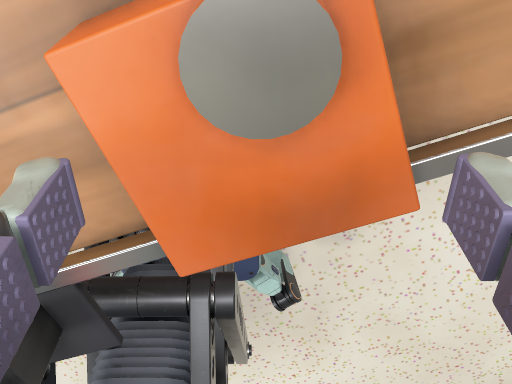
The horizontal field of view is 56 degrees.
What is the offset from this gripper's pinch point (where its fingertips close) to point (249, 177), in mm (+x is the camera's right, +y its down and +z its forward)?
(-5, -5, 85)

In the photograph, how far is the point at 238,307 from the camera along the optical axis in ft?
1.91

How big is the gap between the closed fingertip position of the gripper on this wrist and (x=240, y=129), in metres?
0.06

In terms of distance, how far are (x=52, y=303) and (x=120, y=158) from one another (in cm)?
16.3

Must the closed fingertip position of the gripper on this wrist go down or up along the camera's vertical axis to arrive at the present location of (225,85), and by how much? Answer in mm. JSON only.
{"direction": "up", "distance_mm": 39}

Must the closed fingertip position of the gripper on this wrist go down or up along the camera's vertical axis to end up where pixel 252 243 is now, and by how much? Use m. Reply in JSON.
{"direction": "down", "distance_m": 0.028}

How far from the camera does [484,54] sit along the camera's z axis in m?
0.24

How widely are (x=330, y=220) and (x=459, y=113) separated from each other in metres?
0.10

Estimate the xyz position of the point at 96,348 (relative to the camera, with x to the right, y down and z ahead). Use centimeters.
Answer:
(-11.7, 11.5, 35.6)

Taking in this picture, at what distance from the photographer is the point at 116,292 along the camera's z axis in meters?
0.51

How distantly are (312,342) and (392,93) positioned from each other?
5.089 ft

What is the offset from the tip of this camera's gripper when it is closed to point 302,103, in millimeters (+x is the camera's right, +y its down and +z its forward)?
(16, -33, 46)

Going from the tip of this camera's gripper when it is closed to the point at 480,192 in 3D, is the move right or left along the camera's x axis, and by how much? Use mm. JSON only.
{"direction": "right", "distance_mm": 53}

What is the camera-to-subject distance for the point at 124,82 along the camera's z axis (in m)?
0.20

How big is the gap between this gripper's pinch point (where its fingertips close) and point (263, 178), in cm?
8.6

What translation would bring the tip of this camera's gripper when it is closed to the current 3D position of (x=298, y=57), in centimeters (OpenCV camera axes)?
(1.3, -4.7, 3.6)

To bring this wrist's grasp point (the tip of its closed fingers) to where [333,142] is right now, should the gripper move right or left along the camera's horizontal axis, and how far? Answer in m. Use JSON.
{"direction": "right", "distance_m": 0.032}

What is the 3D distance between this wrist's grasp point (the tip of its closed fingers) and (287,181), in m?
0.09

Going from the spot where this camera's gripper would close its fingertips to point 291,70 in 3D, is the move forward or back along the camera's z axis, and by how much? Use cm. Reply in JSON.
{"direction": "forward", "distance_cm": 3.9}

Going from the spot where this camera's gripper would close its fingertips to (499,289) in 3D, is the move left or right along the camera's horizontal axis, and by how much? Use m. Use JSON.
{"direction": "right", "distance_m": 0.055}
